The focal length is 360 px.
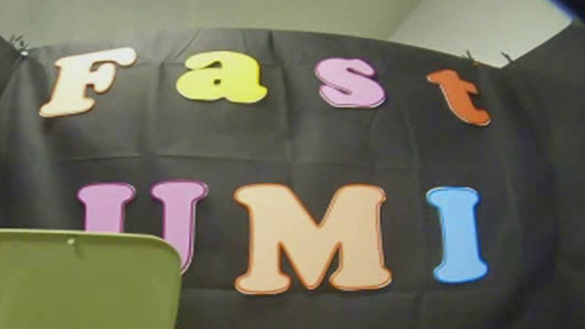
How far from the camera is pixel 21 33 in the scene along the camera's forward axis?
1051 millimetres

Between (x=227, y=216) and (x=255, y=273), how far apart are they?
0.147 meters

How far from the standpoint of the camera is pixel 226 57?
979mm

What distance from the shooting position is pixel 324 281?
69.2 cm

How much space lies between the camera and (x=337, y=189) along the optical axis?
0.780 meters

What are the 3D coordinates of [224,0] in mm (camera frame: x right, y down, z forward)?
(-216, -846, 1395)

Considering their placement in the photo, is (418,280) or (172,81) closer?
(418,280)

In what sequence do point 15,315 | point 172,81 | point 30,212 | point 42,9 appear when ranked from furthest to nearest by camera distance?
point 42,9
point 172,81
point 30,212
point 15,315

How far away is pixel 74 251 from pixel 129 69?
82.3cm

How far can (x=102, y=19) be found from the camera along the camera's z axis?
3.808 feet

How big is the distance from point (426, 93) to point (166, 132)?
0.764 meters

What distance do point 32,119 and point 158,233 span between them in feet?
1.828

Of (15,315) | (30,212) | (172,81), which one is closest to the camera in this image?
(15,315)

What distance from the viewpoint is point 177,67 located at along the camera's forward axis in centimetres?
93.4

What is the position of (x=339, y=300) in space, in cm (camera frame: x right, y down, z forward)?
(11.9, 31.3, 68.9)

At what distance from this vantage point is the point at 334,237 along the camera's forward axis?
0.725 metres

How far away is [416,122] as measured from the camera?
0.928m

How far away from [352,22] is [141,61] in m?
0.831

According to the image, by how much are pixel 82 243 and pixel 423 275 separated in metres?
0.717

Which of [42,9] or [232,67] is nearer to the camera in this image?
[232,67]

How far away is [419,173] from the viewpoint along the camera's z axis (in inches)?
33.03

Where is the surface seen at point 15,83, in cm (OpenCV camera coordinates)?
(-84.5, -35.9, 83.8)

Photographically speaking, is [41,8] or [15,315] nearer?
[15,315]
